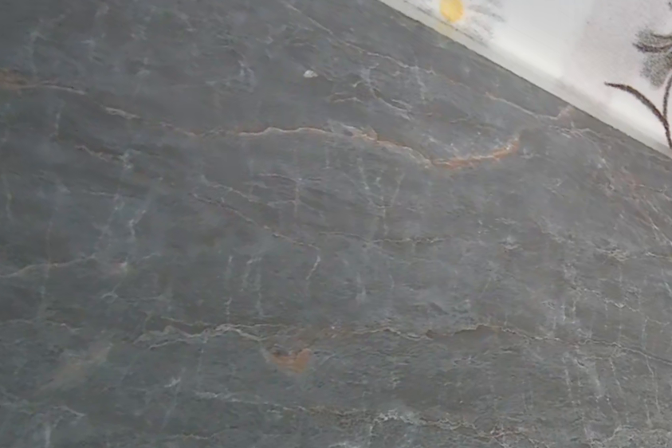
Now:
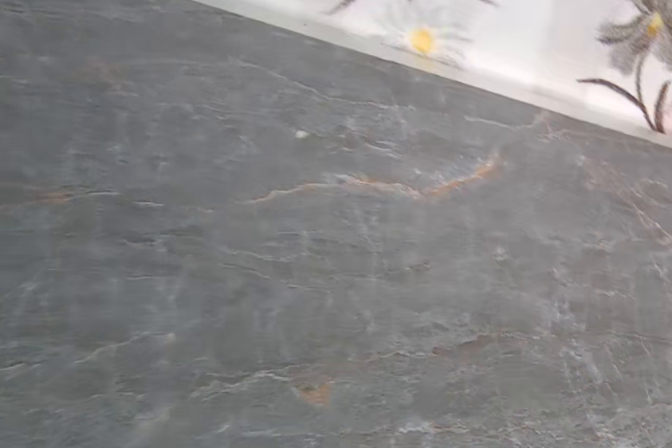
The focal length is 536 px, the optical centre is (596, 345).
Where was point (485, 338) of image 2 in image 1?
[484, 329]
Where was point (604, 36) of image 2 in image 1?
[641, 43]
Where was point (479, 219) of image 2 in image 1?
[491, 202]
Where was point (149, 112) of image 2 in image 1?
[137, 13]
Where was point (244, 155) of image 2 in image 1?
[241, 82]
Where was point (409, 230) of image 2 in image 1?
[415, 200]
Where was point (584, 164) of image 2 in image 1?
[604, 168]
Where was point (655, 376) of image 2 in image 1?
[657, 399]
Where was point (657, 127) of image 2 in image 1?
out of view
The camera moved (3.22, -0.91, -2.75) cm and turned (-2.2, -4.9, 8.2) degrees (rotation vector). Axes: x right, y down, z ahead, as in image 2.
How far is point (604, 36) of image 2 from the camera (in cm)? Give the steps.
In image 1: (641, 43)
Lens distortion: small, but non-square pixels can throw off triangulation
Depth ≈ 45.3 cm
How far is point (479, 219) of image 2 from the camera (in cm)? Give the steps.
In image 1: (491, 202)
Lens distortion: small, but non-square pixels can throw off triangulation
Depth ≈ 38.4 cm
